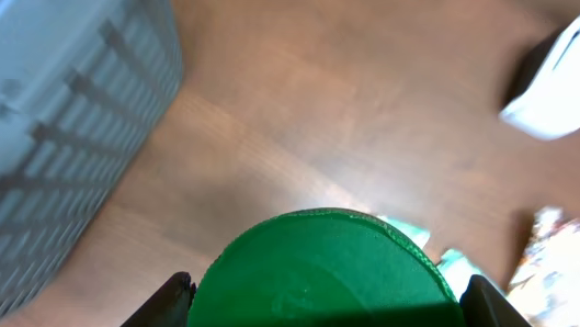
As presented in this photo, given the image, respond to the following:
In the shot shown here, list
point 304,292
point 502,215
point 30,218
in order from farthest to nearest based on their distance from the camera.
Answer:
point 502,215 → point 30,218 → point 304,292

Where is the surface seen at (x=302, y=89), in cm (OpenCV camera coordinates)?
(1.6, -9.7, 46.9)

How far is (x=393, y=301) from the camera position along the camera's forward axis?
0.072 metres

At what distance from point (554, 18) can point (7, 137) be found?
647 millimetres

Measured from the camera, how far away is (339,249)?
2.98 inches

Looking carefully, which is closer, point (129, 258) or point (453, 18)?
point (129, 258)

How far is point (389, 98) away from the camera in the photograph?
18.74 inches

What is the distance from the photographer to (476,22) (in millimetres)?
498

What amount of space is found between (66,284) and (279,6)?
43.5 cm

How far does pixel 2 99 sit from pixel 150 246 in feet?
0.979

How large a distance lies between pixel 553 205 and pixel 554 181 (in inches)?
1.34

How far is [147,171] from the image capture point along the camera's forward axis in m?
0.444

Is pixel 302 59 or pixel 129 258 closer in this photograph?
pixel 129 258

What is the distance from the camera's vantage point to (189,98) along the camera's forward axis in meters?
0.458

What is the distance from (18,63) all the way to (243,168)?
0.295 meters

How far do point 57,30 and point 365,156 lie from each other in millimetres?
362

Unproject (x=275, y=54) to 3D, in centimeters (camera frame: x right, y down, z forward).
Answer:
(-1.8, -14.3, 47.2)

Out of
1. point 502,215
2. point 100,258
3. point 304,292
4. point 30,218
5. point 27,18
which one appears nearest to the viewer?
point 304,292

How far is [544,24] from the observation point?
0.505 meters

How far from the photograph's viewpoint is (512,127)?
483mm

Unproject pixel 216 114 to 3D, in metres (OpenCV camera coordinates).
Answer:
(-0.092, -0.062, 0.458)

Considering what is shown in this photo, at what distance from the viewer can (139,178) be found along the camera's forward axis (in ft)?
1.452

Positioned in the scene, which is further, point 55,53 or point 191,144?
point 191,144
